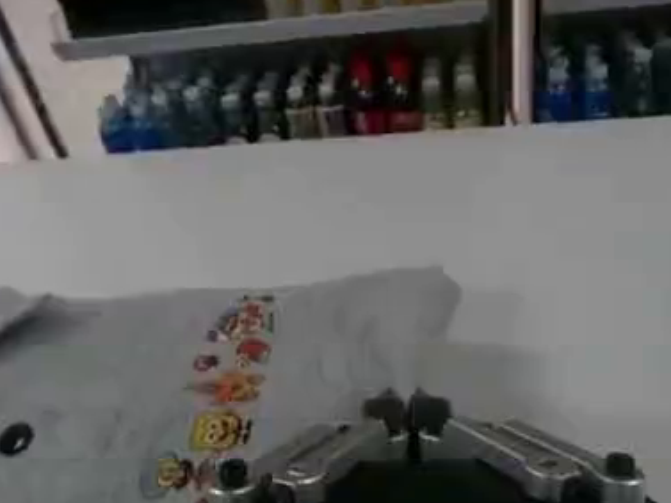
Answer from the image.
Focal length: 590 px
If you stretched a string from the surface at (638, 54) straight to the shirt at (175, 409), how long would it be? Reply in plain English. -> The 3D distance between the surface at (638, 54) and the shirt at (175, 409) comes to 116.6 cm.
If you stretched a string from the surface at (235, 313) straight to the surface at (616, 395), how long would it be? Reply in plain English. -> The 3D distance between the surface at (235, 313) and the surface at (616, 395) comes to 19.8 cm.
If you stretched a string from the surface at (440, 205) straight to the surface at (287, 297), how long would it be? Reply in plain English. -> The 3D distance between the surface at (440, 205) and the surface at (287, 297) comes to 12.5 cm.
